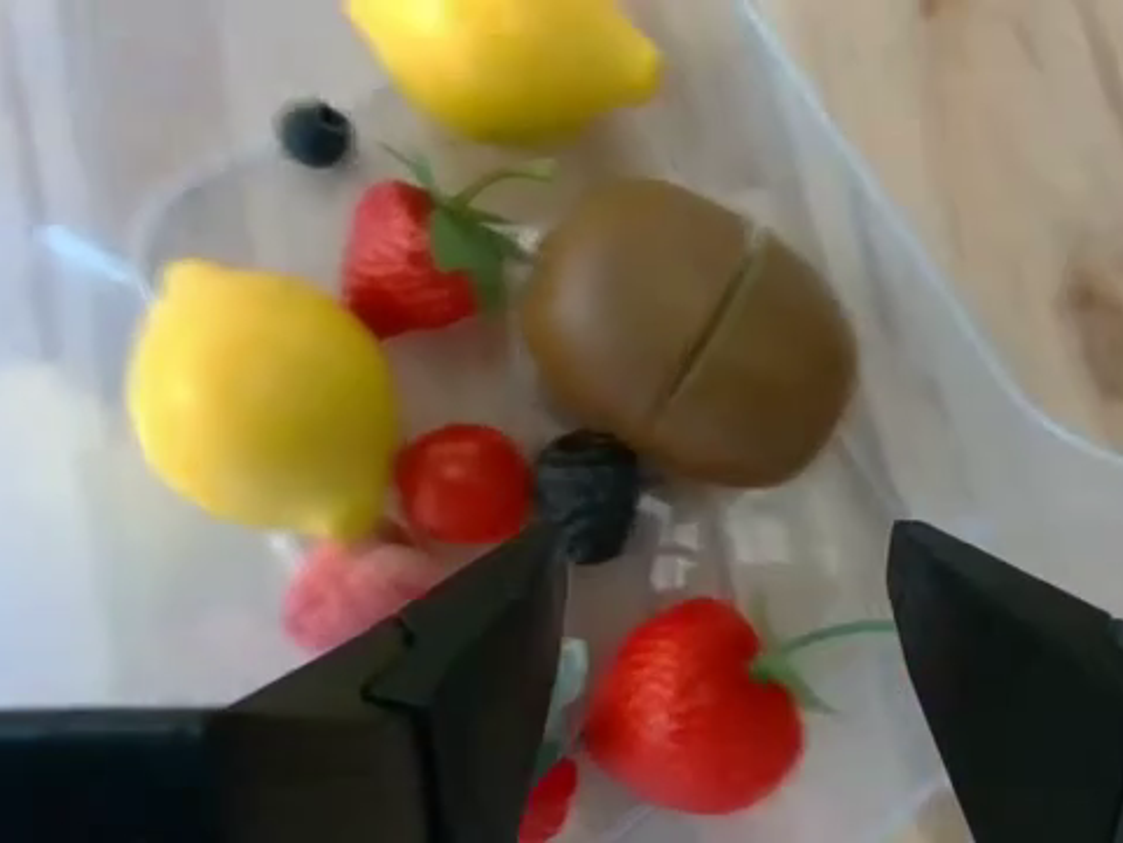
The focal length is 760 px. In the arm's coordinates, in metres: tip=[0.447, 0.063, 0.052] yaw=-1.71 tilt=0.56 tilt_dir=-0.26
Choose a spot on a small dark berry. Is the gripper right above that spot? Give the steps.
Small dark berry: at (593, 495)
Going straight down, the gripper lands at: (702, 569)
Error right in the picture ≈ -0.023 m
Error up in the picture ≈ 0.014 m
Picture right, in the arm's axes = (cos(yaw), sin(yaw)) = (cos(-1.71), sin(-1.71)) = (-0.139, -0.990)
Picture up, in the arm's axes = (-sin(yaw), cos(yaw)) = (0.990, -0.139)
Move = error right × picture right + error up × picture up = -0.023 × (-0.139, -0.990) + 0.014 × (0.990, -0.139) = (0.017, 0.021) m
Target = tip + move = (0.447, 0.063) + (0.017, 0.021) = (0.464, 0.084) m
Length of the move = √(0.017² + 0.021²) = 0.027 m
Lined up (within 0.02 m)? 0.027 ≥ 0.02, so no
